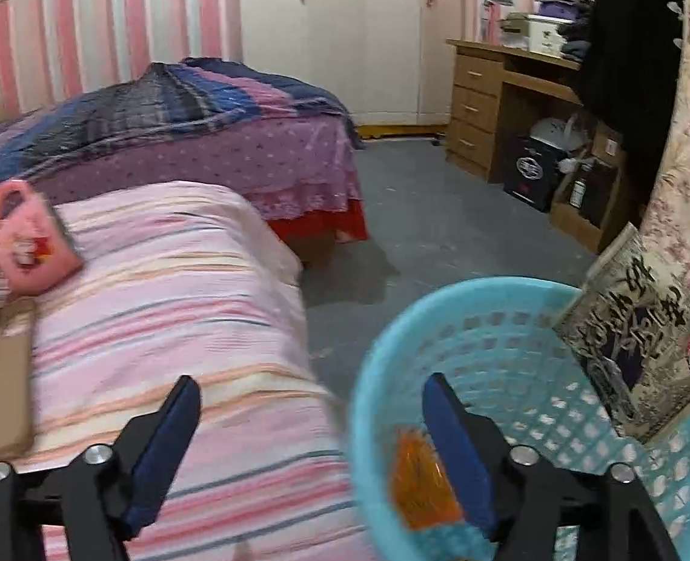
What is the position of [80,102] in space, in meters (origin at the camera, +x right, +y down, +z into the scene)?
(-1.154, -0.809, 1.225)

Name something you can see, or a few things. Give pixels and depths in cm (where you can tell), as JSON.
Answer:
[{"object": "flat patterned packet", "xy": [637, 337]}, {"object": "striped pink bedcover", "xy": [201, 288], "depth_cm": 24.7}, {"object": "tipped pink mug", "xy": [31, 240], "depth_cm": 21.2}]

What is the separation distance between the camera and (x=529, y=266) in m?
1.219

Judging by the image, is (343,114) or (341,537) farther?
(343,114)

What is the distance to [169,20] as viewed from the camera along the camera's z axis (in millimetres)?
1929

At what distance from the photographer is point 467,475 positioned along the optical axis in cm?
7.5

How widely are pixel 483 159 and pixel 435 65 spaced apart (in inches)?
38.99

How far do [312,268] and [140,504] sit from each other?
3.609 ft

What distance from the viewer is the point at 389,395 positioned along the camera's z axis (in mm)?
189

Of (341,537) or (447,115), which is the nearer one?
(341,537)

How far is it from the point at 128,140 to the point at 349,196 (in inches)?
22.00

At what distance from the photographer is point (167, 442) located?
0.256 feet

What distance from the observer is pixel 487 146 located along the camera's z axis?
5.796 feet

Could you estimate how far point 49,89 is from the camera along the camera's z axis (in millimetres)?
1770

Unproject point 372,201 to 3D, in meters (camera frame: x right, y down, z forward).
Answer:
(0.122, -0.337, 1.585)

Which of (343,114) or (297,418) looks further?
(343,114)

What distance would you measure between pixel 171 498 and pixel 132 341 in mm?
105

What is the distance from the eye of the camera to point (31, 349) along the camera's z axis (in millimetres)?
187
